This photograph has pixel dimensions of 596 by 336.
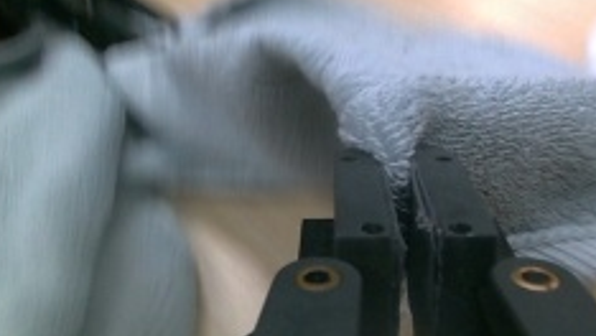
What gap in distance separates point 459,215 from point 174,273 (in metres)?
0.173

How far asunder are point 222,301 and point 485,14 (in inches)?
8.95

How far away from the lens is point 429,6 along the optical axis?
34.2 centimetres

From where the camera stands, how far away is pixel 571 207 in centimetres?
16.1

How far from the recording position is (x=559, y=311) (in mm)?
63

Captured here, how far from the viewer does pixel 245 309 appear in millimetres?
230

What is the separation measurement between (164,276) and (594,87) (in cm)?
17.2

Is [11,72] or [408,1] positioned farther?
[408,1]

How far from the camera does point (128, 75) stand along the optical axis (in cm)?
24.0

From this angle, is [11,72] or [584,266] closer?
[584,266]

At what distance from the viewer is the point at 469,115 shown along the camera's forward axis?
0.489 feet

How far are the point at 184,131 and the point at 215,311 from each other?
7.5 centimetres

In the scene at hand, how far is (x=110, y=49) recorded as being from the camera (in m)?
0.270

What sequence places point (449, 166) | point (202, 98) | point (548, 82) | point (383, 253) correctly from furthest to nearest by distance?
1. point (202, 98)
2. point (548, 82)
3. point (449, 166)
4. point (383, 253)

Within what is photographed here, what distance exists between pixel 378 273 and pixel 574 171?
0.350ft

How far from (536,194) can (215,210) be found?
0.504 feet

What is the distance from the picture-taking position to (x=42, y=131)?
21.6 centimetres

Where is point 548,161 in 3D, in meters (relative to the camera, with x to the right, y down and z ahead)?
(0.073, -0.002, 0.155)

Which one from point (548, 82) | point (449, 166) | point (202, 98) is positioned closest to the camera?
point (449, 166)

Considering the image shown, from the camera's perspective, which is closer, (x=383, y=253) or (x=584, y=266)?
(x=383, y=253)

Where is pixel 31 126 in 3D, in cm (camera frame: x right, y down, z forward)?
(-10.0, -1.6, 21.6)

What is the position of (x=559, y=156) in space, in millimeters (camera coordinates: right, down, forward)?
(76, -3, 155)

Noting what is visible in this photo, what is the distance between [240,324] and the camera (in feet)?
0.740
